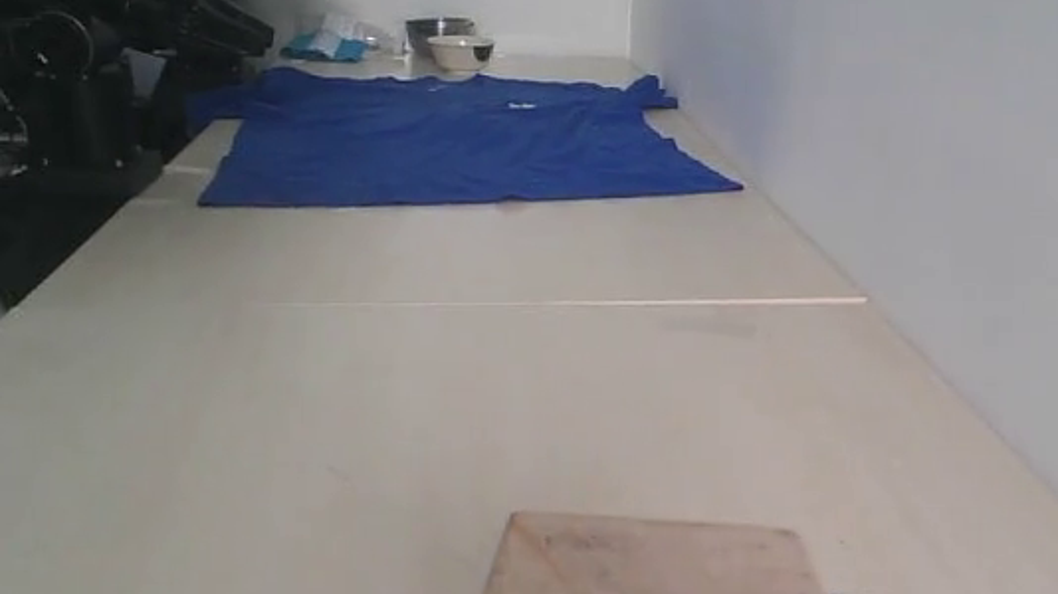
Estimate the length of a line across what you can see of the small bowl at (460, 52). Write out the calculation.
Actual size ≈ 10.6 cm
Opposite edges: (434, 55), (492, 55)
Size in pixels = 492 - 434 = 58 px
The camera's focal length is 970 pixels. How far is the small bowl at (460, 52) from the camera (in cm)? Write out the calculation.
Depth = focal length * actual size / size in pixels = 970 * 10.6 / 58 = 177.3 cm
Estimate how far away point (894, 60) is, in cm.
78.6
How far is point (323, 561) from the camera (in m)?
0.499
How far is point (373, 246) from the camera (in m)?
0.923
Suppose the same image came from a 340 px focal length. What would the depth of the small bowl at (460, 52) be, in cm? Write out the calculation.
Depth = focal length * actual size / size in pixels = 340 * 10.6 / 58 = 62.1 cm
